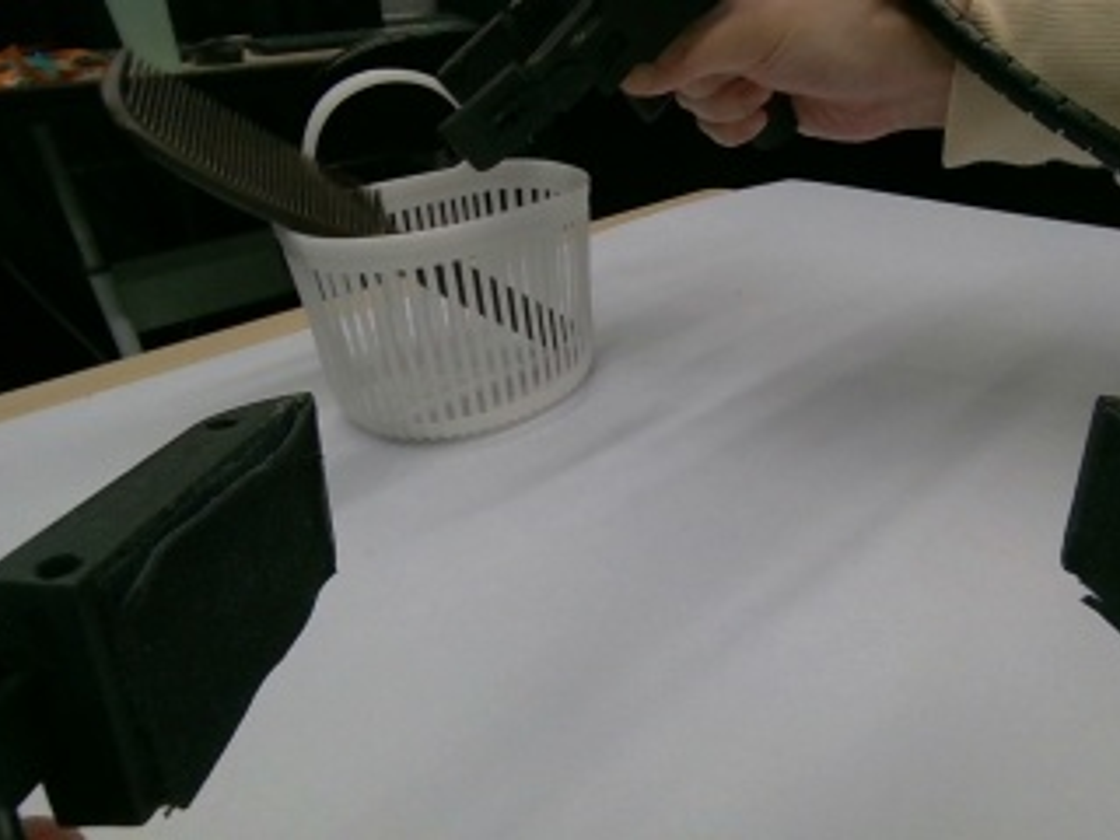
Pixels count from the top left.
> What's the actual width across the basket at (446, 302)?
Best guess: 119 millimeters.
